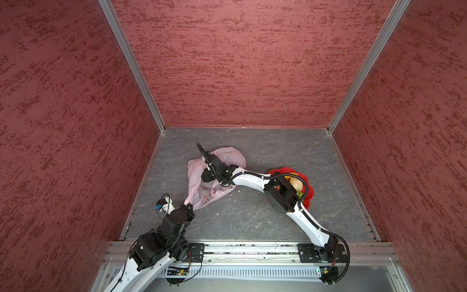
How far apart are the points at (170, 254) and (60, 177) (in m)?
0.437
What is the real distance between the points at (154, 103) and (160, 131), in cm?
22.2
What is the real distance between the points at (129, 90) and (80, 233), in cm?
65.8
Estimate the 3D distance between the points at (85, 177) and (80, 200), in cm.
7.9
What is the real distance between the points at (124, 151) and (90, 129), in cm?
22.0
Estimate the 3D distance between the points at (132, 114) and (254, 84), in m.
0.678
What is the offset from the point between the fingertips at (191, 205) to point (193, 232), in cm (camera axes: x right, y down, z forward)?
0.3, 13.8, 3.8
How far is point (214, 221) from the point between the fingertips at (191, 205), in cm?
15.3
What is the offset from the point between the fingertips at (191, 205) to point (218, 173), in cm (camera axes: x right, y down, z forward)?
12.0, -14.1, 0.2
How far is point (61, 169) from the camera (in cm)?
55.8
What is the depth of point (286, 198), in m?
0.617
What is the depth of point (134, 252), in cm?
52.2
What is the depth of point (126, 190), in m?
0.889
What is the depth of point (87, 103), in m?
0.652
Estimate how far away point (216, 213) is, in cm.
86.4
